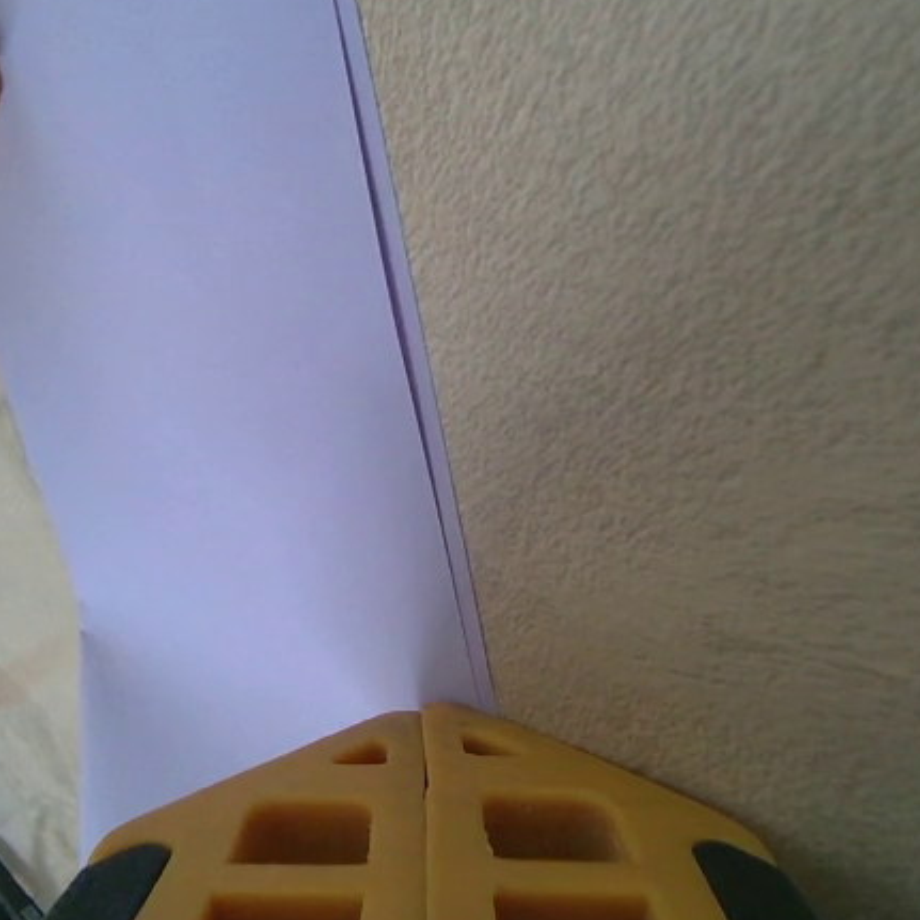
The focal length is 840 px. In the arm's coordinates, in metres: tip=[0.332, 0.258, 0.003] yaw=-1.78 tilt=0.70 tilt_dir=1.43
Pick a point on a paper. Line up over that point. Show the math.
Paper: at (171, 248)
Where the gripper would land: (436, 744)
Error right in the image ≈ -0.034 m
Error up in the image ≈ 0.050 m
Image right, in the arm's axes = (cos(yaw), sin(yaw)) = (cos(-1.78), sin(-1.78)) = (-0.208, -0.978)
Image up, in the arm's axes = (-sin(yaw), cos(yaw)) = (0.978, -0.208)
Move = error right × image right + error up × image up = -0.034 × (-0.208, -0.978) + 0.050 × (0.978, -0.208) = (0.056, 0.023) m
New position = tip + move = (0.332, 0.258) + (0.056, 0.023) = (0.388, 0.281) m
Distance to move = √(0.056² + 0.023²) = 0.061 m
Already lined up (within 0.02 m)? 0.061 ≥ 0.02, so no
